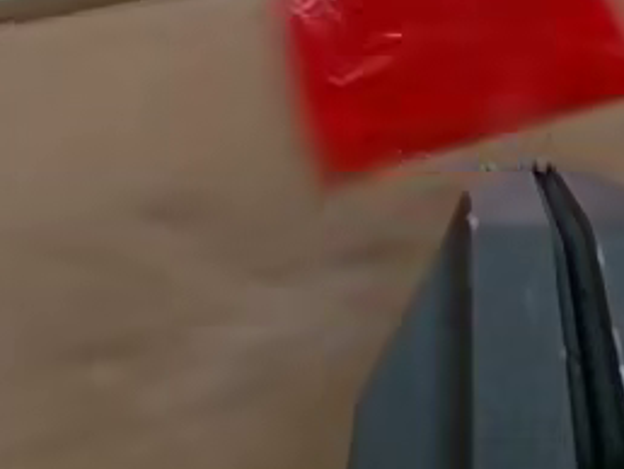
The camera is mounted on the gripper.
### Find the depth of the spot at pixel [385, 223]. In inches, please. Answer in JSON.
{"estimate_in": 4.2}

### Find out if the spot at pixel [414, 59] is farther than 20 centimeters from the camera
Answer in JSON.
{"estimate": false}

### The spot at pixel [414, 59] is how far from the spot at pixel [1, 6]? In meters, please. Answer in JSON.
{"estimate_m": 0.056}

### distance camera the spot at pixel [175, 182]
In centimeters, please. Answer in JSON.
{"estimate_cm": 11.2}

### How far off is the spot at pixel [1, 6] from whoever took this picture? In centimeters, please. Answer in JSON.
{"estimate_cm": 13.2}

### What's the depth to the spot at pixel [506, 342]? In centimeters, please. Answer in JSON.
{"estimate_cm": 6.3}

